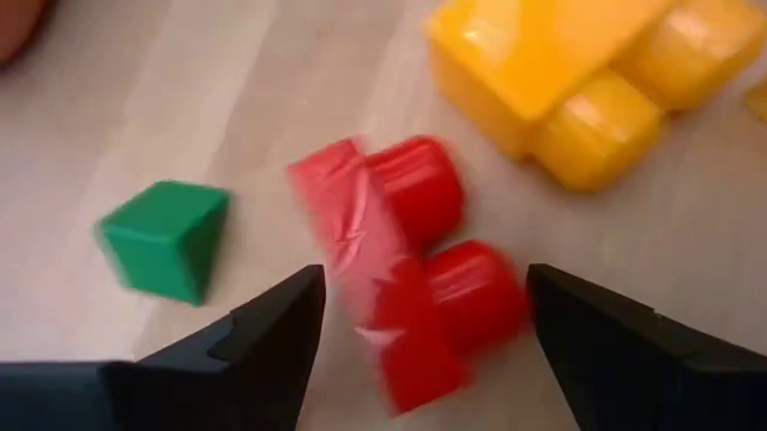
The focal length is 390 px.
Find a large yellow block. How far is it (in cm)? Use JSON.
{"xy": [531, 55], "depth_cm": 8.7}
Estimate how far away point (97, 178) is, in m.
0.142
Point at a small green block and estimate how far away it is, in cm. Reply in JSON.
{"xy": [161, 232], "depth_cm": 11.3}
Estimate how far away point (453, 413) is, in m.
0.106
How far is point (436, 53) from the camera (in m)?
0.102
